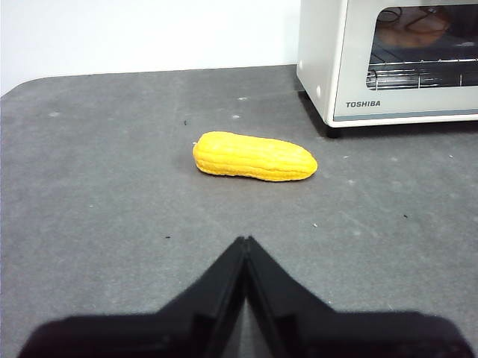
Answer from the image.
the yellow corn cob long side:
5.3 in
